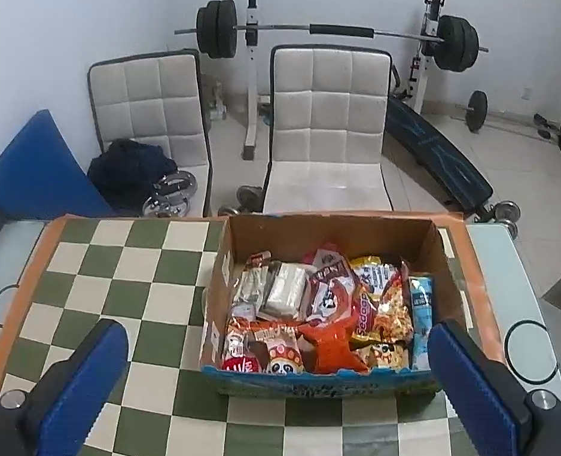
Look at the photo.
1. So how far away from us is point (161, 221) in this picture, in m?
roughly 0.689 metres
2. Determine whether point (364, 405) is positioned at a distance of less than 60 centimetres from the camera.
yes
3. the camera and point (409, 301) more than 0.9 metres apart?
no
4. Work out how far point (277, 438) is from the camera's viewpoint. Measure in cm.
roughly 43.1 centimetres
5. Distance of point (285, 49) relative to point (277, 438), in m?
roughly 1.019 metres
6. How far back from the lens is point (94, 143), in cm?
roughly 114.3 centimetres
